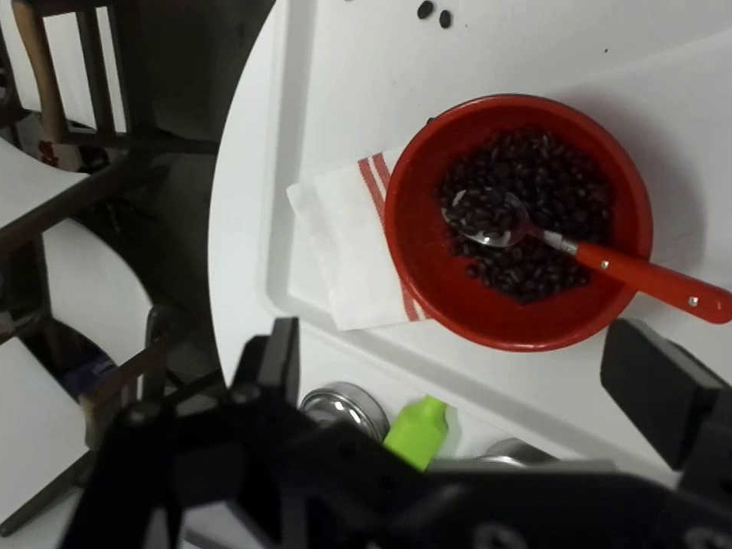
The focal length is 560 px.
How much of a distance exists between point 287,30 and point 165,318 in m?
0.881

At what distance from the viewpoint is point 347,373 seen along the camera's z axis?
1.726 ft

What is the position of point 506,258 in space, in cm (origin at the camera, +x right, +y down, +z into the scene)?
(9.7, -1.1, 39.2)

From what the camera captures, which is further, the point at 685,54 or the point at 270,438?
the point at 685,54

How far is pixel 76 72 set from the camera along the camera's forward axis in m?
0.922

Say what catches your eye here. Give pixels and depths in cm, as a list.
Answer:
- red bowl (438, 274): 40.9 cm
- spoon (588, 255): 32.3 cm
- beans (541, 164): 36.4 cm

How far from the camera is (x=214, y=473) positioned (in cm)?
11.0

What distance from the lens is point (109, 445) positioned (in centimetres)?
9.7

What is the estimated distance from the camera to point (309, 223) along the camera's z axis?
0.471 meters

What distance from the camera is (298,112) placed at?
0.458 m

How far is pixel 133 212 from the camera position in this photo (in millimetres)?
1650

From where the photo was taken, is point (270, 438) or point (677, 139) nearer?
point (270, 438)

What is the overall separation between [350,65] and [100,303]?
1.059 m

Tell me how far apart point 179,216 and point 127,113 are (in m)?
0.604

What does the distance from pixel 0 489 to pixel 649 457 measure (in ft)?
4.347

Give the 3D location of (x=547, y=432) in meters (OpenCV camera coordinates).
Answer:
(0.135, 0.118, 0.422)

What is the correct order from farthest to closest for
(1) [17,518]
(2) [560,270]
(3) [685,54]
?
1. (1) [17,518]
2. (2) [560,270]
3. (3) [685,54]

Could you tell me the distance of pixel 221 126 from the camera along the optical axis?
147.2 cm
